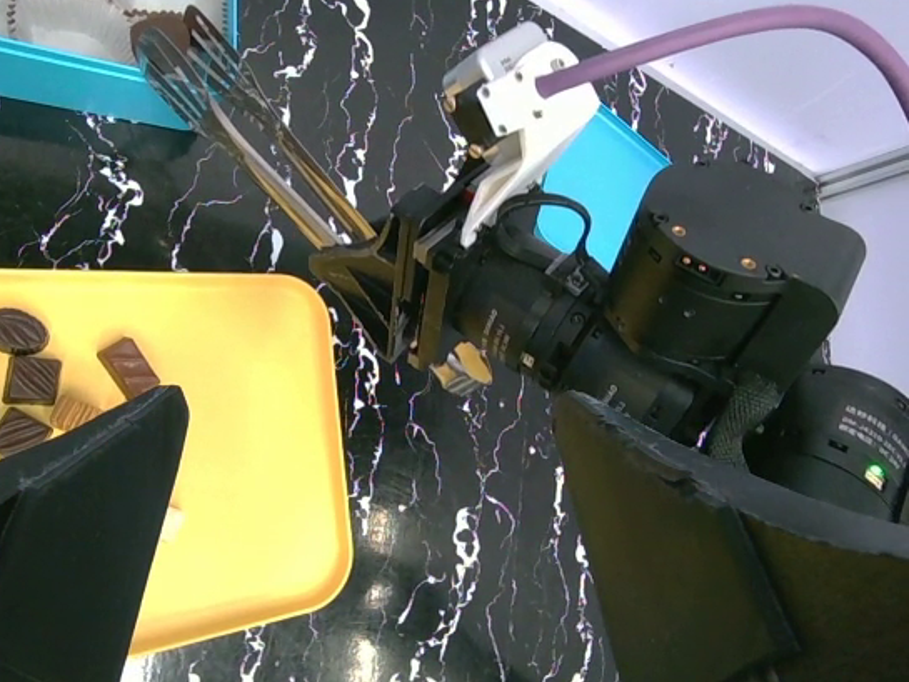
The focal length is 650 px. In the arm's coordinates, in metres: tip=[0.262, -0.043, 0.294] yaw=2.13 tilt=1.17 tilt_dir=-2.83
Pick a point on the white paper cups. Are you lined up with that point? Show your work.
White paper cups: pixel (59, 15)
Where the gripper would land, going straight down: (133, 448)
Gap right in the picture ≈ -0.073 m
Gap up in the picture ≈ 0.255 m
Picture right, in the arm's axes = (cos(yaw), sin(yaw)) = (cos(2.13), sin(2.13)) = (-0.531, 0.848)
Picture up, in the arm's axes = (-sin(yaw), cos(yaw)) = (-0.848, -0.531)
Move = gap right × picture right + gap up × picture up = -0.073 × (-0.531, 0.848) + 0.255 × (-0.848, -0.531) = (-0.177, -0.197) m
Target = tip + move = (0.262, -0.043) + (-0.177, -0.197) = (0.085, -0.240) m
Length of the move = √((-0.177)² + (-0.197)²) = 0.265 m
Lined up (within 0.02 m)? 0.265 ≥ 0.02, so no
